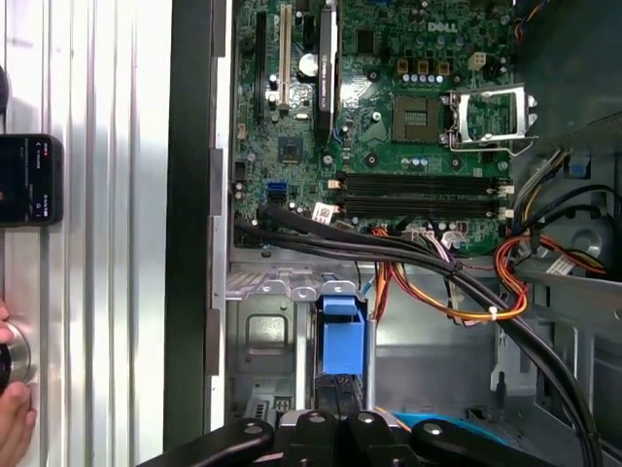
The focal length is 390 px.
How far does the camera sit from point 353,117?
33.7cm

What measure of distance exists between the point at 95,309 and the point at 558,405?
41.4 cm

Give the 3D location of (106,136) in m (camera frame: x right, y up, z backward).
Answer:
(-0.185, 0.092, -0.345)

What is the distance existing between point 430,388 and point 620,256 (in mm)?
210

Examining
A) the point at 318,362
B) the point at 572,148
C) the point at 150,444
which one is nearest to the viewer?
the point at 318,362

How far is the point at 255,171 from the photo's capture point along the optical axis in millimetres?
332

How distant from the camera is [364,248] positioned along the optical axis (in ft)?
0.875

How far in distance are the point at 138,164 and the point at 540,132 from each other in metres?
0.346

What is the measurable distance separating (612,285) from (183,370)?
0.244 metres

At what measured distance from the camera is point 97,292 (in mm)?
345

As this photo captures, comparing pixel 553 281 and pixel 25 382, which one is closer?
pixel 553 281

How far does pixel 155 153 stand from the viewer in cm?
34.7

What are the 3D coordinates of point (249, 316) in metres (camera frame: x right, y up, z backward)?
(-0.056, -0.071, -0.347)

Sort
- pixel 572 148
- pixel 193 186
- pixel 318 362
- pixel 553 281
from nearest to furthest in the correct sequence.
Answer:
pixel 193 186 < pixel 318 362 < pixel 553 281 < pixel 572 148

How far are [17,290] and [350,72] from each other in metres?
0.356

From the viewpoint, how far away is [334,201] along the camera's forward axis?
332 millimetres

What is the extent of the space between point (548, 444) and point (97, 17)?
1.706 ft

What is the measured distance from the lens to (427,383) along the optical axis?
1.167 ft

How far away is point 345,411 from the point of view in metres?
0.199

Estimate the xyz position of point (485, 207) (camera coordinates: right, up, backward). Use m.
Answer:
(0.153, 0.026, -0.336)

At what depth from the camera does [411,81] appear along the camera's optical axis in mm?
337

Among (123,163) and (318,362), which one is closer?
(318,362)

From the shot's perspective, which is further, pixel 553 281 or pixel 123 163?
pixel 123 163
